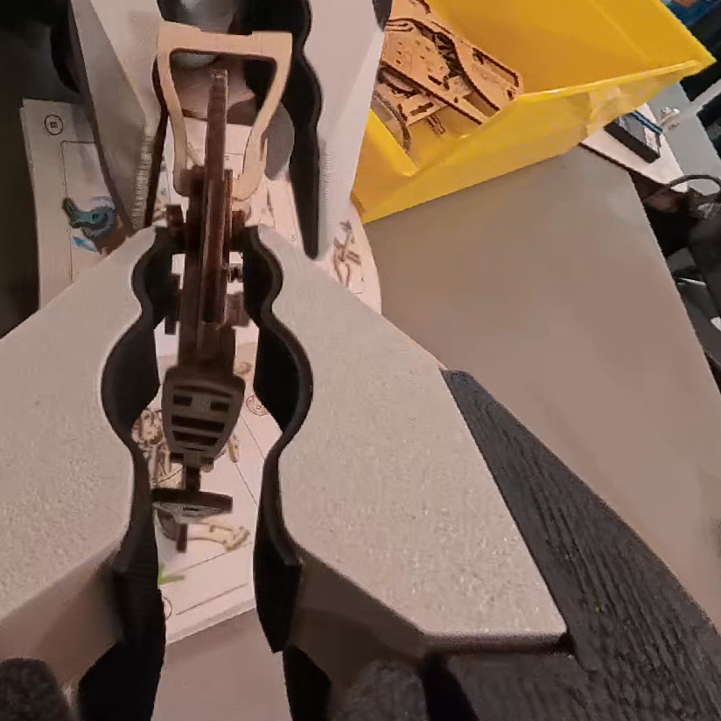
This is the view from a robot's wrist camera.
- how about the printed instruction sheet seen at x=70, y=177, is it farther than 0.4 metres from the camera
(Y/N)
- N
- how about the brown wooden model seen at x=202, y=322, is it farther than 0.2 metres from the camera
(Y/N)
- N
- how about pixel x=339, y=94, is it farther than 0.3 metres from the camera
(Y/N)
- N
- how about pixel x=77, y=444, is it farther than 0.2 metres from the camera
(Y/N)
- N
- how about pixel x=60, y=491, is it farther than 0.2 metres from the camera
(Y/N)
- N
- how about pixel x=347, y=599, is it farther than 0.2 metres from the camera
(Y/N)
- N
